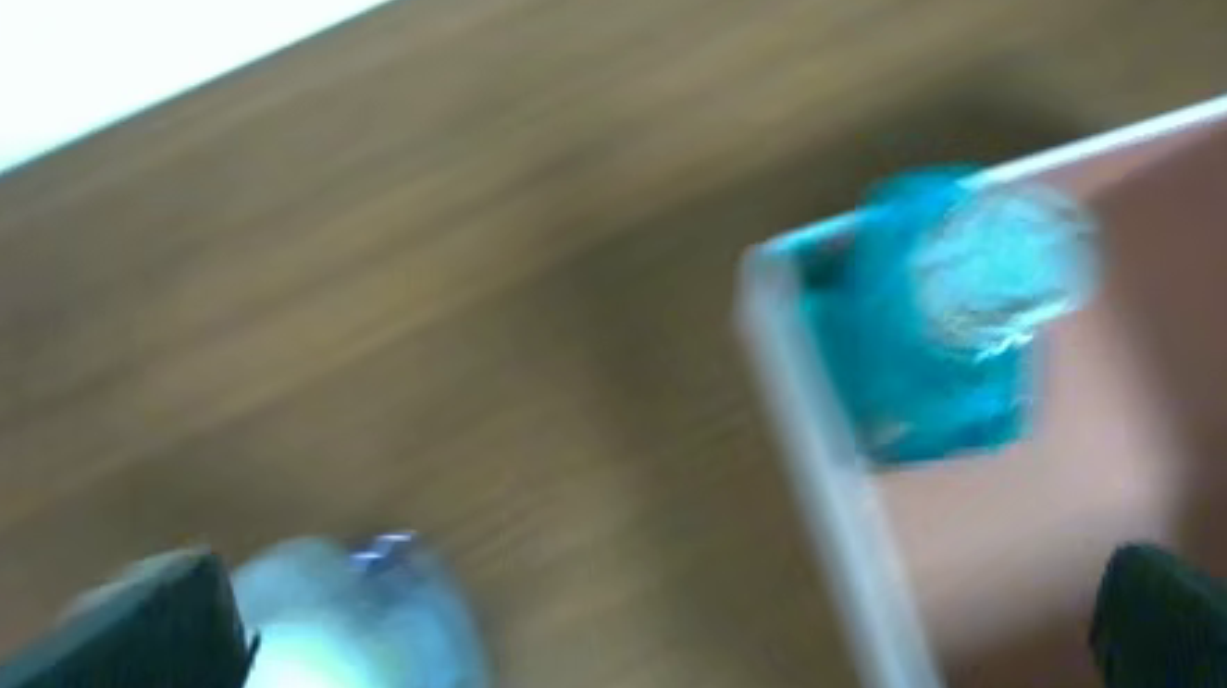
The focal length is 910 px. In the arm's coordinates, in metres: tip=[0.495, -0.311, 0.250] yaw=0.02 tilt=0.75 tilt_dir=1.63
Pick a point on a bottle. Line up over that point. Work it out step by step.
Bottle: at (934, 320)
Spot straight below the gripper: (695, 562)
Offset right in the picture ≈ 0.057 m
Offset up in the picture ≈ 0.057 m
Picture right, in the arm's axes = (cos(yaw), sin(yaw)) = (cos(0.02), sin(0.02)) = (1.000, 0.020)
Picture up, in the arm's axes = (-sin(yaw), cos(yaw)) = (-0.020, 1.000)
Move = offset right × picture right + offset up × picture up = 0.057 × (1.000, 0.020) + 0.057 × (-0.020, 1.000) = (0.056, 0.058) m
Goal = tip + move = (0.495, -0.311) + (0.056, 0.058) = (0.551, -0.253) m
Length of the move = √(0.056² + 0.058²) = 0.081 m
Lined up already (within 0.02 m)? 0.081 ≥ 0.02, so no
